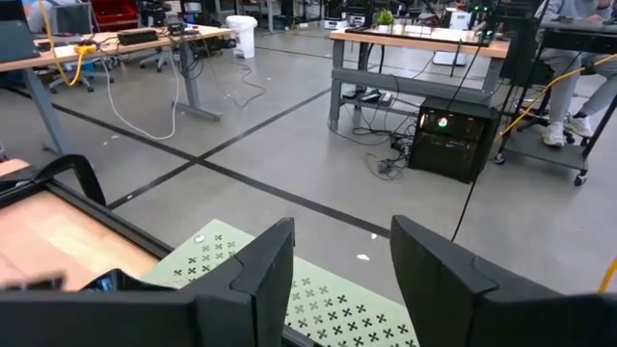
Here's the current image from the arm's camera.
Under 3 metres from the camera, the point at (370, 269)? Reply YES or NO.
YES
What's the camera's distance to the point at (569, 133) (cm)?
about 247.3 centimetres
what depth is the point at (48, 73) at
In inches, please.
about 145.1 inches
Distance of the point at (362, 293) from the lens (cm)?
about 24.5 centimetres
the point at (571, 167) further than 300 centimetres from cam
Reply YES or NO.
NO
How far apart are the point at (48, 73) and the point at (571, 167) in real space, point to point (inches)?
about 208.6 inches
